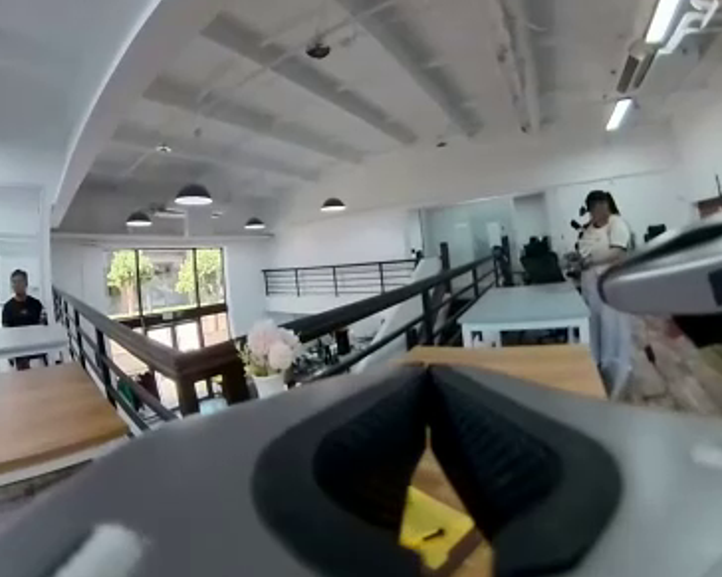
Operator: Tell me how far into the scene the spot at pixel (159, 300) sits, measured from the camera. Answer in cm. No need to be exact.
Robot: 650
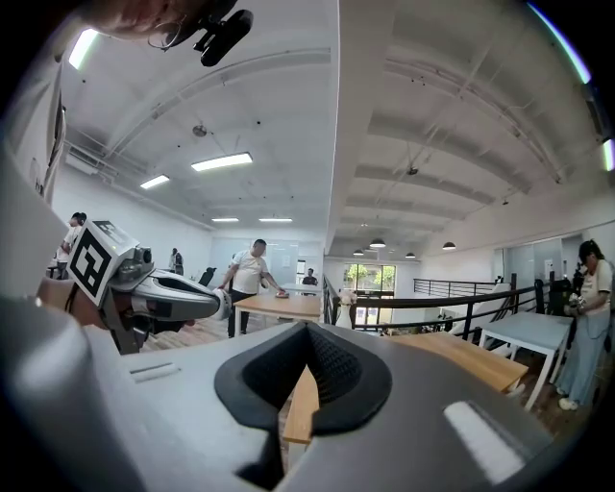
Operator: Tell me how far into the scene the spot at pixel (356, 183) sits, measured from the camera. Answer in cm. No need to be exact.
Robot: 379
